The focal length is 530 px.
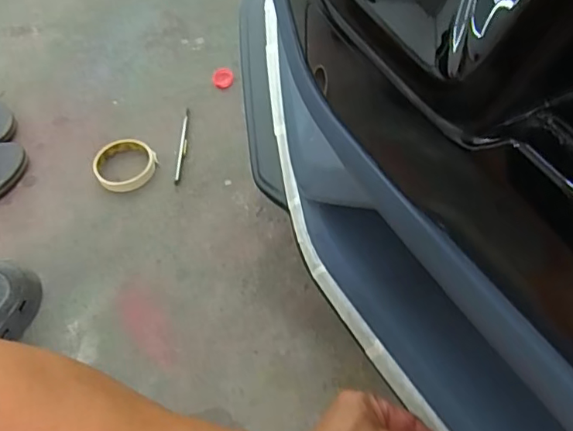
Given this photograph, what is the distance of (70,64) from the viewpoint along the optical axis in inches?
35.47

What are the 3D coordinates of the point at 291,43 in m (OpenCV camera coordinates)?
(0.003, -0.097, 0.299)

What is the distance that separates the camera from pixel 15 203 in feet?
2.489

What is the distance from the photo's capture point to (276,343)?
62.8cm

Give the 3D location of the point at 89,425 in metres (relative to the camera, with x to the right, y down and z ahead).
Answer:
(-0.104, 0.111, 0.279)

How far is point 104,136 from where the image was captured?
2.696 feet

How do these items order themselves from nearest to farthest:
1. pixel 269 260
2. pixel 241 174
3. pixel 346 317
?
pixel 346 317, pixel 269 260, pixel 241 174

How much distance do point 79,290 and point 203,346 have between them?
18.1 centimetres

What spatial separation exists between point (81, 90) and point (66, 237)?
0.278 metres

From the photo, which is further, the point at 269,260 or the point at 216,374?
the point at 269,260

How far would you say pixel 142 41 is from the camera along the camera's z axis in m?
0.912

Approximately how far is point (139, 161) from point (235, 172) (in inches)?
5.56

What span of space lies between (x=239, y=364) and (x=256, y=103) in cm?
29.8

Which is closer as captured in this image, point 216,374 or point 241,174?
point 216,374

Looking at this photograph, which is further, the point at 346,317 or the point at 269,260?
the point at 269,260

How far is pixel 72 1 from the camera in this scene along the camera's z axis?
0.978m

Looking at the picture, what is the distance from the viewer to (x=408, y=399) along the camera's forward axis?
0.393 meters

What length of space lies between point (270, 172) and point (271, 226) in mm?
198

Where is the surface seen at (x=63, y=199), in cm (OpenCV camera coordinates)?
(-31.7, -2.3, 75.4)

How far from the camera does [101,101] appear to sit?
85.3 centimetres

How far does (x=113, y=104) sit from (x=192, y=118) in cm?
13.2

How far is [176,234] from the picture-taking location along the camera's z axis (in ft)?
2.363

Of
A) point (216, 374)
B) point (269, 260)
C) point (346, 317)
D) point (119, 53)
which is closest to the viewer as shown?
point (346, 317)
